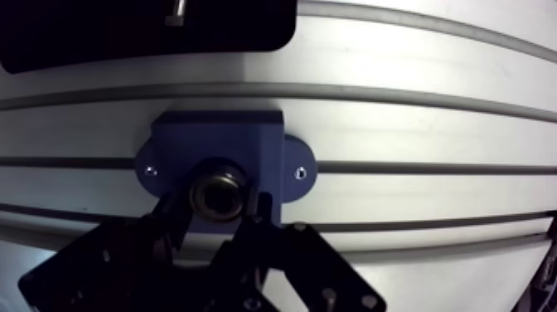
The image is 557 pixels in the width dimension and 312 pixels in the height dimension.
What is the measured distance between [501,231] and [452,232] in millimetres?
62

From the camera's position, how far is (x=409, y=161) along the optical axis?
0.205 m

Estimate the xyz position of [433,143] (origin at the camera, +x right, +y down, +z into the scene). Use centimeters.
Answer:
(10.9, -1.5, 19.9)

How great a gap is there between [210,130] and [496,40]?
0.663ft

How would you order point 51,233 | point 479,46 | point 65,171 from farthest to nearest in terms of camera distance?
point 51,233 > point 65,171 > point 479,46

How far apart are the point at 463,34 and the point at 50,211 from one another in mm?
348

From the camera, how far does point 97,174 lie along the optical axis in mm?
208

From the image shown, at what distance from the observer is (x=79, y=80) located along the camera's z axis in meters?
0.177

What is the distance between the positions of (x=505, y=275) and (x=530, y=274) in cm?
4.7

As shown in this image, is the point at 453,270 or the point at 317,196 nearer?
the point at 317,196

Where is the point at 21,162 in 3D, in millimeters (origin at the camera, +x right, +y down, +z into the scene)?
(-215, -2, 205)

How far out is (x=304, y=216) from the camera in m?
0.223

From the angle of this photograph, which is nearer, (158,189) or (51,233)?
(158,189)

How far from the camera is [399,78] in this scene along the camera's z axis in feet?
0.590

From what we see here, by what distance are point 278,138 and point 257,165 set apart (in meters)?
0.020

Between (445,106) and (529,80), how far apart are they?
81 mm

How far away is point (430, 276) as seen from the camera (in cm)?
24.4

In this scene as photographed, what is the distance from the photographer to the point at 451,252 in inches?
9.39

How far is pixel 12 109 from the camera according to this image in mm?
183

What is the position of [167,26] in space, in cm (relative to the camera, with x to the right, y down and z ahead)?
(-5.8, -7.5, 15.3)

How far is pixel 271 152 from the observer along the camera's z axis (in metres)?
0.175

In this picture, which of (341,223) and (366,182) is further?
(341,223)

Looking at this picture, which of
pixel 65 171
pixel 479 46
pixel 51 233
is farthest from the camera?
pixel 51 233
